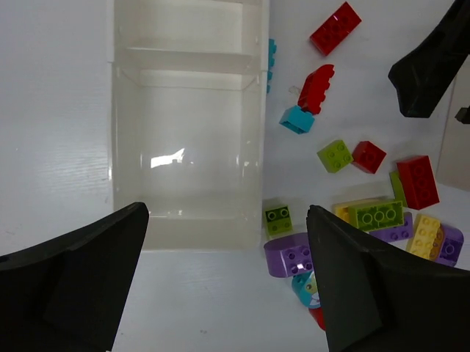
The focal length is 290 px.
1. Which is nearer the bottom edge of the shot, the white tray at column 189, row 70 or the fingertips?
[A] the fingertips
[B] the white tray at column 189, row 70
[A] the fingertips
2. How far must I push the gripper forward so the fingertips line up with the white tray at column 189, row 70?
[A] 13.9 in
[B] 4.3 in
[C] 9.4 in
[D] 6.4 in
[C] 9.4 in
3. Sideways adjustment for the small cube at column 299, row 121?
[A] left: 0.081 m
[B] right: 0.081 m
[B] right: 0.081 m
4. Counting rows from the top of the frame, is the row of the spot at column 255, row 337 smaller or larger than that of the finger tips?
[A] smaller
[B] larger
[B] larger
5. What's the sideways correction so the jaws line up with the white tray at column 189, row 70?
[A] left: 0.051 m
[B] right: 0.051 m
[A] left: 0.051 m
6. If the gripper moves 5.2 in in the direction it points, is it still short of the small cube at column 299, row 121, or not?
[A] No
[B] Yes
[B] Yes
